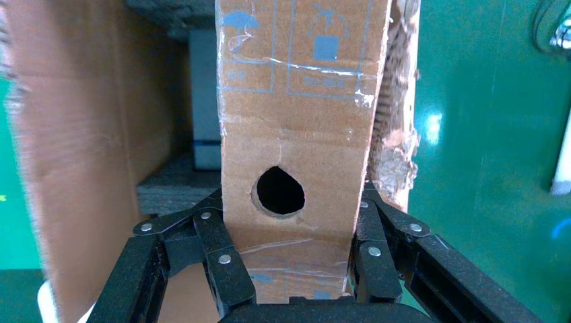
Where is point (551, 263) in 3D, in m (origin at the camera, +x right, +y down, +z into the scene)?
(0.477, 0.178, 0.525)

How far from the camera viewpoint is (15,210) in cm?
44.8

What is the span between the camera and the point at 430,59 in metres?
0.41

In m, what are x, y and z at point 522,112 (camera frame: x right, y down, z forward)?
(0.351, -0.078, 0.435)

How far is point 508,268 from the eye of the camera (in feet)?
1.72

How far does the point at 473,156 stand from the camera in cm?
45.4

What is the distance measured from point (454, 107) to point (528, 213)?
0.786ft

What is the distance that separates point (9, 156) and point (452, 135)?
653 mm

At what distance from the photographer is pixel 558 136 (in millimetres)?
448

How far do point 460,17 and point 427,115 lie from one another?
0.443 ft

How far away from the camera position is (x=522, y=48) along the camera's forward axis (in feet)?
1.33

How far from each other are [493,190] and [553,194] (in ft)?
0.34

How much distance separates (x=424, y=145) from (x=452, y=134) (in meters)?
0.04

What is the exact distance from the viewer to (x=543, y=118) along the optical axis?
0.44 metres

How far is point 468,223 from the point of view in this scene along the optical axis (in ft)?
1.61

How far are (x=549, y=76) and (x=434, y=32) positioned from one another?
0.610 feet

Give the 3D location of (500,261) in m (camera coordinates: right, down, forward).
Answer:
(0.380, 0.172, 0.518)

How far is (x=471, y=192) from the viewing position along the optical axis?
47.4cm
